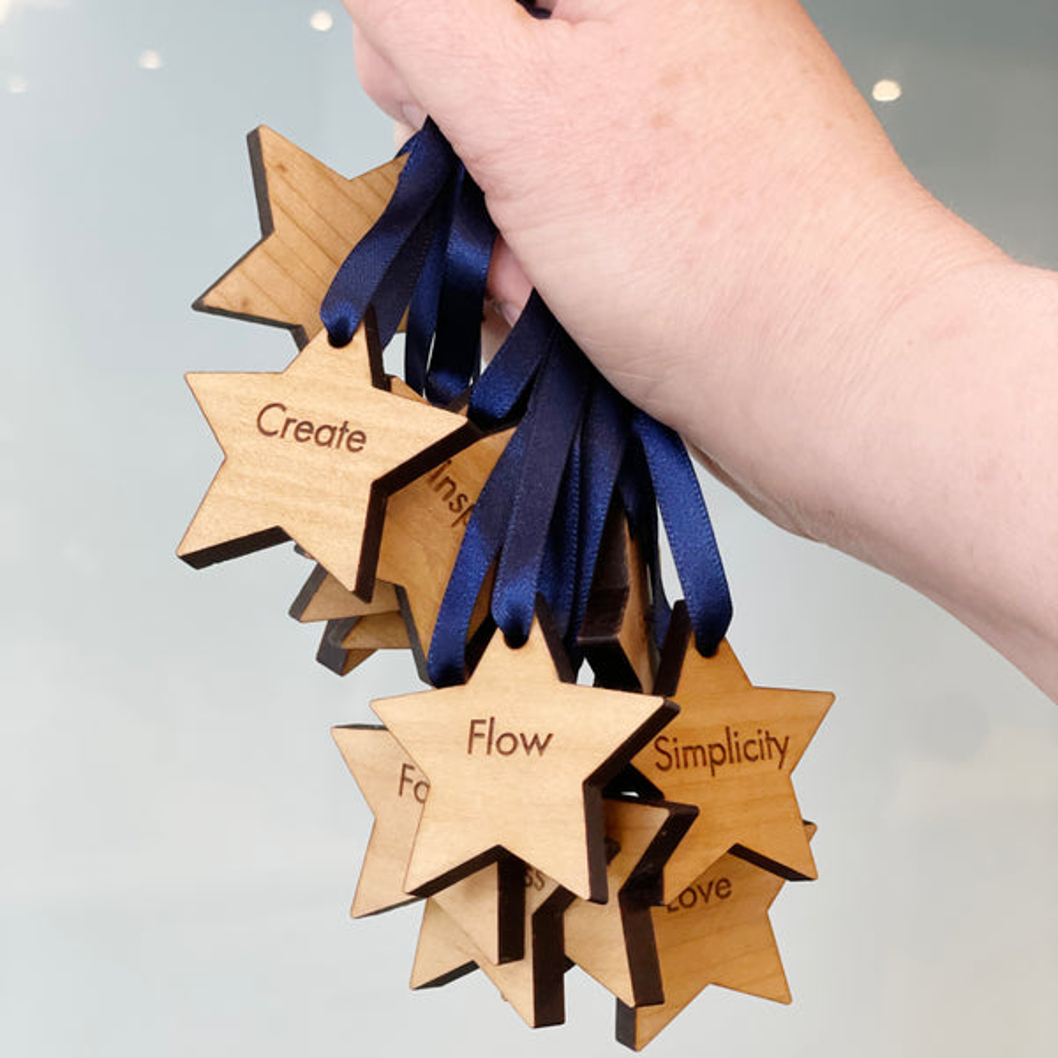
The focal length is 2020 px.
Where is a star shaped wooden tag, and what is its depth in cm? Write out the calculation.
Location: (517, 764)
Edges: (408, 877), (602, 690)
Apparent size = sqrt((602 - 408)^2 + (877 - 690)^2) = 269 px
True size: about 5.7 cm
Distance = focal length * true size / apparent size = 2020 * 5.7 / 269 = 42.8 cm
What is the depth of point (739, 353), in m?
0.437
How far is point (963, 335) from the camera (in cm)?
40.8
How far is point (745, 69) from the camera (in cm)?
44.2
